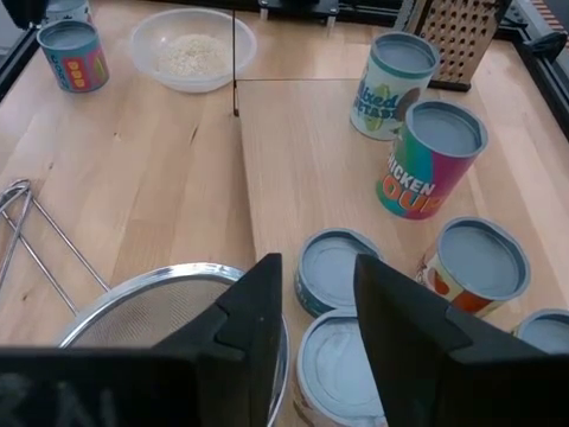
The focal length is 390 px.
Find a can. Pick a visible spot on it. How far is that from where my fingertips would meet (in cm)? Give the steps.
Where the fingertips would meet: at (319, 279), depth ≈ 10.9 cm
Can: at (403, 58), depth ≈ 36.2 cm
Ahead = object depth - fingertip depth = 36.2 - 10.9 = 25.3 cm
Right of the fingertips ≈ 10.4 cm
Down from the fingertips ≈ -16.5 cm
Straight-line distance = sqrt(ahead^2 + right^2 + down^2) = sqrt(25.3^2 + 10.4^2 + (-16.5)^2) = 31.9 cm
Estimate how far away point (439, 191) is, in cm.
32.6
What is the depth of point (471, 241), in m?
0.29
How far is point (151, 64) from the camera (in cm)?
47.4
